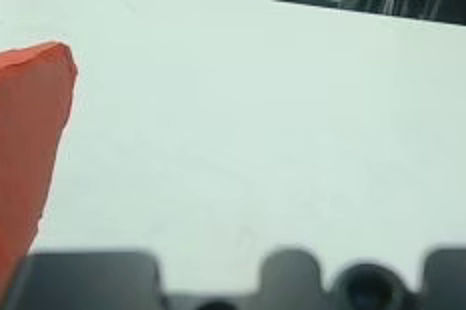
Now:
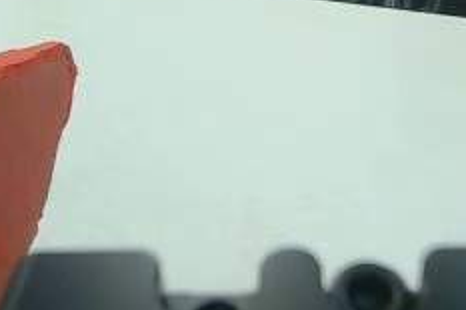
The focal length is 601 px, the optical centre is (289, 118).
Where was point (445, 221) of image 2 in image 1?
[442, 222]
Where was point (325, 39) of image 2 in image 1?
[323, 43]
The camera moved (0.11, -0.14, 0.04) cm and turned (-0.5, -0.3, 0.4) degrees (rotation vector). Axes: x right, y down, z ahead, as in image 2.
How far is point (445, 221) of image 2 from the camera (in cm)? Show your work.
Same point in image 1: (442, 222)
Lens distortion: small
Corrected for the turn = (442, 222) rotated by (0.5, 0.3, -0.4) degrees = (446, 216)
Disparity in y = 216 − 221 = -5 px, too small to triangulate
Estimated depth ≈ 29.4 cm
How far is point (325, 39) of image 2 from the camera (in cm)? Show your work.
Same point in image 1: (323, 43)
Lens distortion: small
Corrected for the turn = (323, 43) rotated by (0.5, 0.3, -0.4) degrees = (326, 37)
Disparity in y = 37 − 39 = -2 px, too small to triangulate
Estimated depth ≈ 55.2 cm
